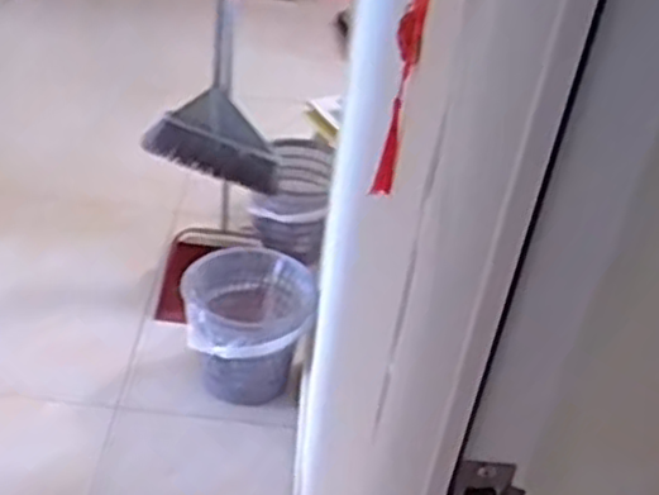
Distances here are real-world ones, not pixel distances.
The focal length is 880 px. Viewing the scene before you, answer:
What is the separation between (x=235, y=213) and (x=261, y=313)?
456mm

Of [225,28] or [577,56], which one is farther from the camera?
[225,28]

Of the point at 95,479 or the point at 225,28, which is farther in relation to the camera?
the point at 225,28

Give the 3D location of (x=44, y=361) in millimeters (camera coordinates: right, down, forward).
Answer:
(-705, 281, 2105)

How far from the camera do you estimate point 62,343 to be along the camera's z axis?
6.996 ft

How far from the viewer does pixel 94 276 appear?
222.3 cm

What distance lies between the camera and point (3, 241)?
2232 mm

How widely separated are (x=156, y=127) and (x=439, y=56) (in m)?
1.683

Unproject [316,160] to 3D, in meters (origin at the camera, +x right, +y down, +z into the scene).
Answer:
(-0.040, -0.231, 2.406)

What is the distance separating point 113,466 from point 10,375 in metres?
0.461

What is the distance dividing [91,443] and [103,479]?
108mm

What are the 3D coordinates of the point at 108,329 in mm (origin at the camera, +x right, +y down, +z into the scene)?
(-557, 206, 2155)

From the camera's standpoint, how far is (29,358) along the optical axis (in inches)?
82.79

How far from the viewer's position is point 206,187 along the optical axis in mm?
2635

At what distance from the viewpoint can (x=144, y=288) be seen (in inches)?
86.34

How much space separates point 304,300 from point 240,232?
466 mm

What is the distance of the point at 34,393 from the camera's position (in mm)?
2042

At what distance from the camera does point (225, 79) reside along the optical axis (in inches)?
80.14

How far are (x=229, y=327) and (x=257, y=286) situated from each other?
0.239 meters

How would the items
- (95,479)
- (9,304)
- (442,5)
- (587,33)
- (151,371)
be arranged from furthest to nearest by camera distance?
(9,304) → (151,371) → (95,479) → (442,5) → (587,33)

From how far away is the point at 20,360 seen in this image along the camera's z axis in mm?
2085

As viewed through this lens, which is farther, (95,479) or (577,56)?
(95,479)

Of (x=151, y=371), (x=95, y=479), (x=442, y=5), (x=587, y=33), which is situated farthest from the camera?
(x=151, y=371)
